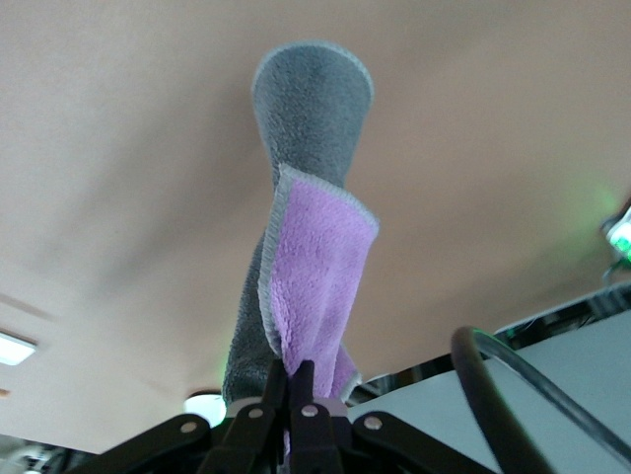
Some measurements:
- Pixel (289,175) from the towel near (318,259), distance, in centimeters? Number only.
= 3.9
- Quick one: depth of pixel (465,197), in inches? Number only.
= 21.6
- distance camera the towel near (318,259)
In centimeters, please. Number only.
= 16.6
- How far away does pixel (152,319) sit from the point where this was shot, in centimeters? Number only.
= 71.9
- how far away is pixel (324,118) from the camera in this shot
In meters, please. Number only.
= 0.205
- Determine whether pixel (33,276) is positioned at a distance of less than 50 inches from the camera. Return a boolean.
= True
